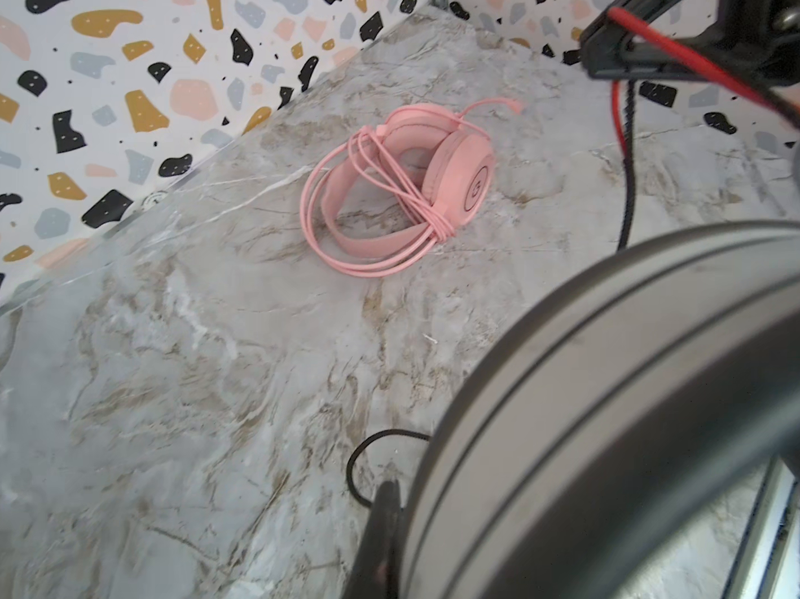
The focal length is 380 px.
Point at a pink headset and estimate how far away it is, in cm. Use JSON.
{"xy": [412, 185], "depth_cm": 41.5}
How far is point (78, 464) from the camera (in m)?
0.358
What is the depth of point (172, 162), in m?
0.532
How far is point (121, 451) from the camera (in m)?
0.363
